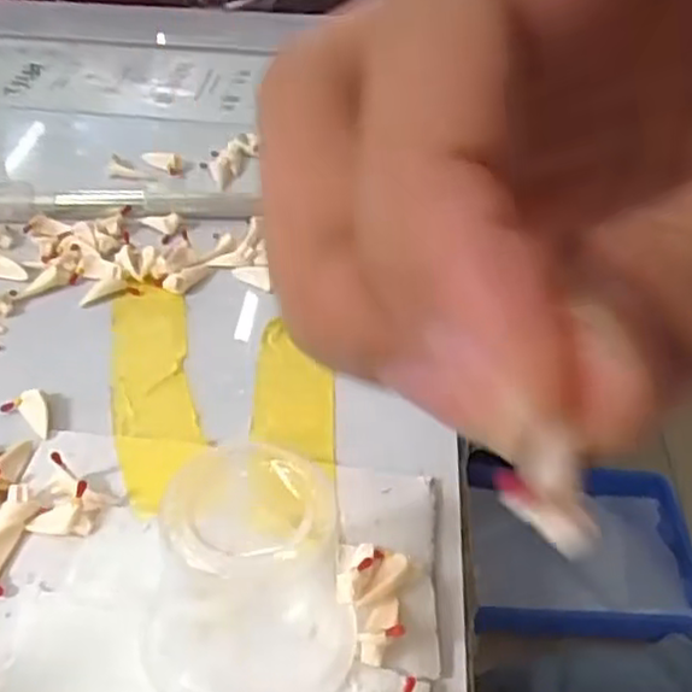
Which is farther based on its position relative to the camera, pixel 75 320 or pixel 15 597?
pixel 75 320

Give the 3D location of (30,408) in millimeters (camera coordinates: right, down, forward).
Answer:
(-75, 15, 190)

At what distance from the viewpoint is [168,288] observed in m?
0.234

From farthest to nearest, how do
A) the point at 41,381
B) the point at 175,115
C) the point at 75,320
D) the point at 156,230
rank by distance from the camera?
the point at 175,115, the point at 156,230, the point at 75,320, the point at 41,381

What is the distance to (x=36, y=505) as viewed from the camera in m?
0.167

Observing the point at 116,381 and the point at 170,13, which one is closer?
the point at 116,381

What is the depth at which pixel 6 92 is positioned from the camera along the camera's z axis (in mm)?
336

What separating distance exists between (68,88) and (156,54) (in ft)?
0.163

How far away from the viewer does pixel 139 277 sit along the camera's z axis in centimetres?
23.6

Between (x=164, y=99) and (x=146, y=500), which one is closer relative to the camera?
(x=146, y=500)

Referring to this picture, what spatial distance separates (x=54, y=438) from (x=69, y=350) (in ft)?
0.115

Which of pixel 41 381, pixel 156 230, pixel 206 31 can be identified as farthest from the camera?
pixel 206 31

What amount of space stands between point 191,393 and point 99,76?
0.211m

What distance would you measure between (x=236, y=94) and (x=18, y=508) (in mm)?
225

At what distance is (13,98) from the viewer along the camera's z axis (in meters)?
0.334

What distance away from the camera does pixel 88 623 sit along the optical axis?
145mm

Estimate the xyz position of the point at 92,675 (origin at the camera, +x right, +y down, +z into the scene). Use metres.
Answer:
(-0.044, 0.057, 0.138)

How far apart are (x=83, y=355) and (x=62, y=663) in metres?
0.093

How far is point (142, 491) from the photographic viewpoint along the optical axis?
173 mm

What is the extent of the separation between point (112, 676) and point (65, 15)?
0.356 meters

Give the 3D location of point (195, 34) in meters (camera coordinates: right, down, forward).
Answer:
(-0.072, -0.149, 0.395)

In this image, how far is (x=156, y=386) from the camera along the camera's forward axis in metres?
0.203

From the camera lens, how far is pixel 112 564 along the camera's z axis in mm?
156
